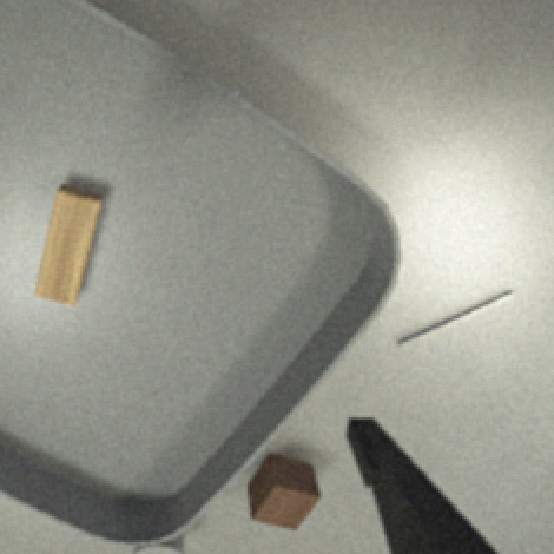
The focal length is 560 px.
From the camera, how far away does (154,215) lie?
236mm

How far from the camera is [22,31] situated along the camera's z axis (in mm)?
197

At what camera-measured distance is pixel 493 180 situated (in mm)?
257

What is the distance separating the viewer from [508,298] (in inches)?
10.99

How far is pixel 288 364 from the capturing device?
0.27 meters

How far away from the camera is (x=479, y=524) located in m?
0.35

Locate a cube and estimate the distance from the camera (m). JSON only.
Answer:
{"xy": [284, 491], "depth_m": 0.275}

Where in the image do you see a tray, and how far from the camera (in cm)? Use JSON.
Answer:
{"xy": [168, 284], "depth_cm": 24.9}

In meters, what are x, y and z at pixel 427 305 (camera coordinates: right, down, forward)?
(0.077, 0.015, 0.277)

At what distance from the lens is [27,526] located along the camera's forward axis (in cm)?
30.2

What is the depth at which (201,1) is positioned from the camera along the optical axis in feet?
0.68

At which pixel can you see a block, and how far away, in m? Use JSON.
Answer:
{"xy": [67, 243], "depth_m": 0.223}
